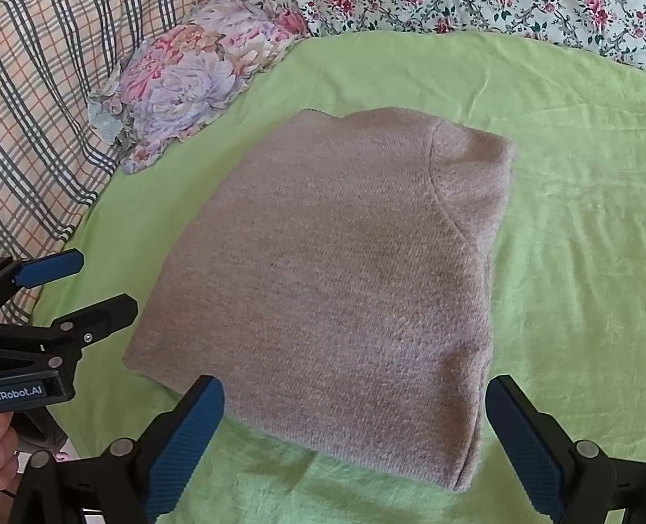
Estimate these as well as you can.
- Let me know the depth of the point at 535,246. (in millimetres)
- around 210 millimetres
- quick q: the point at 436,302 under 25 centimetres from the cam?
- yes
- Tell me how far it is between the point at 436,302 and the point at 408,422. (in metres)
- around 0.059 metres
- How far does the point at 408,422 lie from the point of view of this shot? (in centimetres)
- around 13.6 centimetres
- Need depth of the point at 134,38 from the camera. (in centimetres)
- around 47.5 centimetres
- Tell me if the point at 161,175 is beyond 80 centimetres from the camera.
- no
